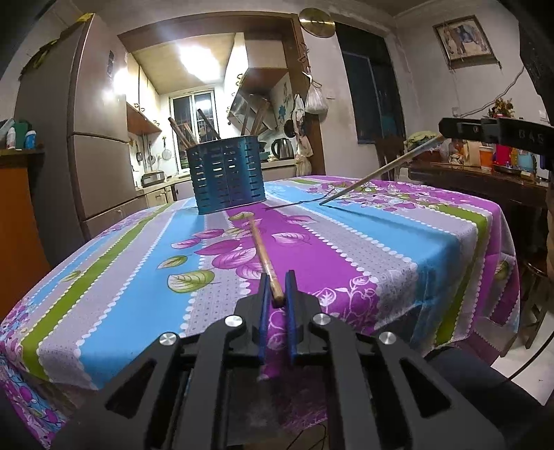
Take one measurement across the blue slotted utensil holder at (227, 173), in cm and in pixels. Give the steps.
Physical size ≈ 14.3 cm
Edges: (191, 180), (261, 168)
Size in the image = √((261 - 191)² + (180 - 168)²) = 71 px
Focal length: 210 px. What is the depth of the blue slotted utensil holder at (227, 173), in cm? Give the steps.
Distance = focal length · physical size / size in the image = 210 · 14.3 / 71 = 42.3 cm
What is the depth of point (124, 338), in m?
0.090
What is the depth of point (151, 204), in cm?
152.4
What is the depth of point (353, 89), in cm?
148.5
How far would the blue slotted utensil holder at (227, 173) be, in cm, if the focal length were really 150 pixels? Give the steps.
Distance = focal length · physical size / size in the image = 150 · 14.3 / 71 = 30.2 cm
